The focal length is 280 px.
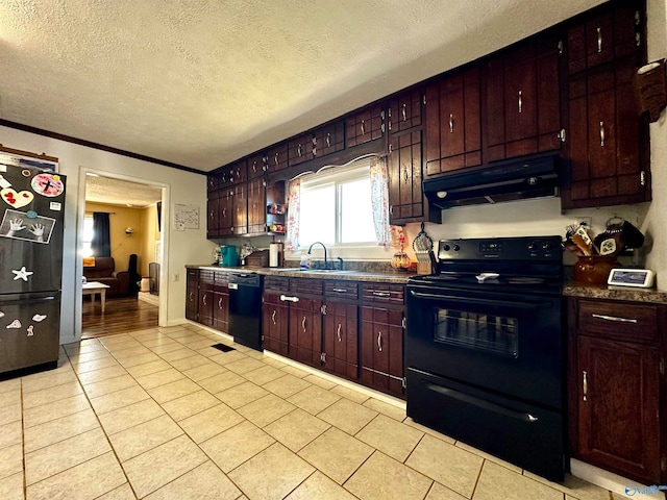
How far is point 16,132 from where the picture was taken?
10.5 ft

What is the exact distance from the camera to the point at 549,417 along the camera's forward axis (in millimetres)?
1413

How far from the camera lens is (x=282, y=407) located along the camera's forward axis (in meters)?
2.05

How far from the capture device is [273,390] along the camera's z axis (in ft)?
7.61

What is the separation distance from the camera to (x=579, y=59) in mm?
1705

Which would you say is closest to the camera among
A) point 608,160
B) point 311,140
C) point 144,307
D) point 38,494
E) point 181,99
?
point 38,494

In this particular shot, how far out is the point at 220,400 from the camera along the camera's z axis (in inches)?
84.0

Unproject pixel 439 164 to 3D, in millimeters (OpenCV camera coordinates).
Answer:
(847, -688, 2213)

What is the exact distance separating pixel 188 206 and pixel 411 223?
3.89m

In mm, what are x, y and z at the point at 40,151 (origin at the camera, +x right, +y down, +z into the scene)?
(-3539, -1188, 3336)

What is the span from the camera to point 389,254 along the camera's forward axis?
2838 mm

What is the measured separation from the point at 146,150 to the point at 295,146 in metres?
2.32

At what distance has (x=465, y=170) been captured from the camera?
6.86 feet

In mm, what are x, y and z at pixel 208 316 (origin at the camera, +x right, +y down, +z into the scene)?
(-1816, 965, 4031)

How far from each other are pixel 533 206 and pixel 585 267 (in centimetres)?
57

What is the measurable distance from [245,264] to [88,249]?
6.31m

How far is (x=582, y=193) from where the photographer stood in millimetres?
1688

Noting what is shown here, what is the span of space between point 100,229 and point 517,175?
992 centimetres

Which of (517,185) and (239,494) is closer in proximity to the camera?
(239,494)

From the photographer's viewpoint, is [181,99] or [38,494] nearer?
[38,494]

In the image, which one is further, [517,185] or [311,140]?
[311,140]

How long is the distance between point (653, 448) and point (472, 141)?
193 cm

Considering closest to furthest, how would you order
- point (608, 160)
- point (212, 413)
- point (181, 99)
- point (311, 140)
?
point (608, 160) < point (212, 413) < point (181, 99) < point (311, 140)
